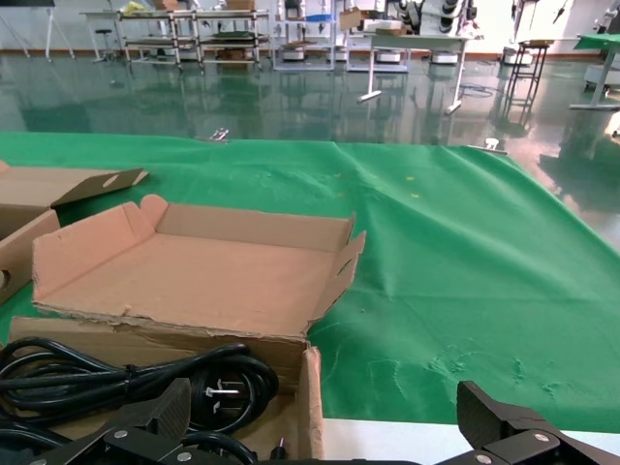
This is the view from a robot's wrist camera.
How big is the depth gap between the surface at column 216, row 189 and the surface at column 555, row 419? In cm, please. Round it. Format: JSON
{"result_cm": 30}

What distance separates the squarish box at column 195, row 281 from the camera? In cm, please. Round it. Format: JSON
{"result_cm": 35}

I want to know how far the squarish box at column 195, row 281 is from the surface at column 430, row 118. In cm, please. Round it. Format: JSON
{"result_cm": 304}

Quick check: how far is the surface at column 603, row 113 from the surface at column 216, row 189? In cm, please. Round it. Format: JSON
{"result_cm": 368}

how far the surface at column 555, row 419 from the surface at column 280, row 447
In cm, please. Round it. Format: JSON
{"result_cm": 18}

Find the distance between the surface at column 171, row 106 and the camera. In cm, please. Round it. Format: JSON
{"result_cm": 349}

